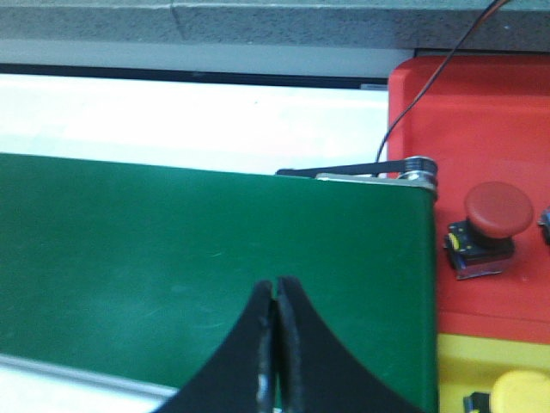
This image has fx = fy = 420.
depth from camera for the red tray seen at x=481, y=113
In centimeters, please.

39.1 cm

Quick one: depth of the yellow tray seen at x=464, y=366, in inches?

10.1 in

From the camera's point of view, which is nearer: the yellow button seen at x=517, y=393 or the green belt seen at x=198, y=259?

the yellow button

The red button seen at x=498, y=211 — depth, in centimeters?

25.2 cm

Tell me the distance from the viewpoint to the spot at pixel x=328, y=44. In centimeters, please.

38.5 cm

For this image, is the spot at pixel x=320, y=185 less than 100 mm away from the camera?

no

